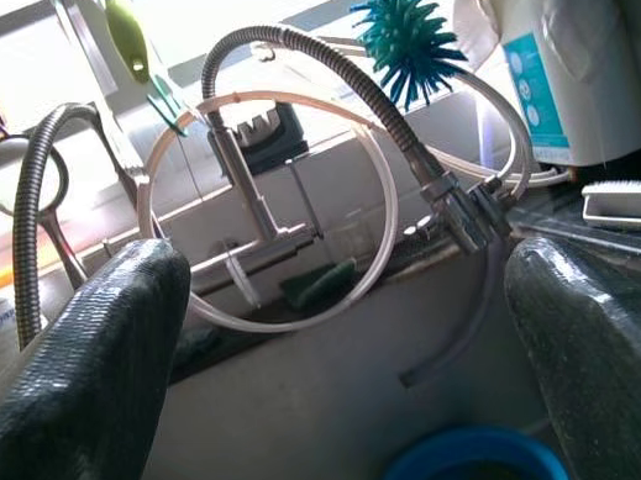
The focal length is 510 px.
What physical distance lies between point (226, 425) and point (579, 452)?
1.389ft

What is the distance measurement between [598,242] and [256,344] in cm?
28.6

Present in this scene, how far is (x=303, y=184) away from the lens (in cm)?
47.3

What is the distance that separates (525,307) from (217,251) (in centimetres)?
42.3

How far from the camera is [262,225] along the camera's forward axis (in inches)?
17.69

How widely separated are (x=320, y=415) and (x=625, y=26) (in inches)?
15.93

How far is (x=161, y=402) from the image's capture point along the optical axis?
8.3 centimetres

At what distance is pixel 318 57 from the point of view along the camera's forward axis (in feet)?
1.075

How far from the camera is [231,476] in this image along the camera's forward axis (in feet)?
1.516

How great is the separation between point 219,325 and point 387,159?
0.757 ft

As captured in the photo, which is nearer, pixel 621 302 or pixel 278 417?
pixel 621 302

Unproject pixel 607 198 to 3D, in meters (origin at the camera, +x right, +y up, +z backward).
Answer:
(0.206, 0.030, -0.349)

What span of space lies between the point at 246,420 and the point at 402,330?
0.169 meters

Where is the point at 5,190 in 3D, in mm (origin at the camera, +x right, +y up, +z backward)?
(-302, 47, -458)

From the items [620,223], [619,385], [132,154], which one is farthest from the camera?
[132,154]

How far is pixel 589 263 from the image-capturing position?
83 mm

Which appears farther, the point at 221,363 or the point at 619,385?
the point at 221,363

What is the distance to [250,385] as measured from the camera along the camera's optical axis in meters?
0.452

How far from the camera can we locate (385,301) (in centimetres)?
46.0

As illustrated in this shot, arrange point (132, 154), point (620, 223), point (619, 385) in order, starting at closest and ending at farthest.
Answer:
point (619, 385) < point (620, 223) < point (132, 154)

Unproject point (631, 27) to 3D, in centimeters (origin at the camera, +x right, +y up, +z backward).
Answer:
(21.7, 14.8, -33.6)

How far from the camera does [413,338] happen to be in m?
0.468

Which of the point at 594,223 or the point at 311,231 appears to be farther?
the point at 311,231
